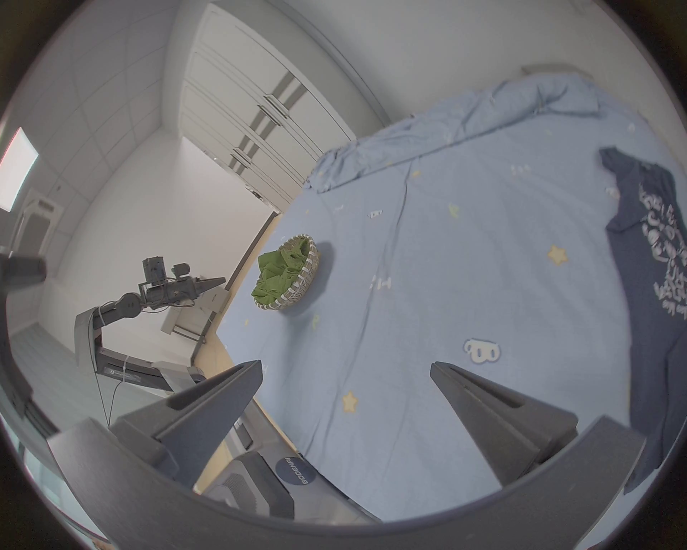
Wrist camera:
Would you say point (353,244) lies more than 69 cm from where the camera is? No
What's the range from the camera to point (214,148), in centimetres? Close to 158.8 cm.
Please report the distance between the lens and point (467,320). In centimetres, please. Looks like 24.3 cm.
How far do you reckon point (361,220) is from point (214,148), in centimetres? Straight line: 222.8 cm.
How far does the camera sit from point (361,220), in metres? About 0.567 m from the camera.
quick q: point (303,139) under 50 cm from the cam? No
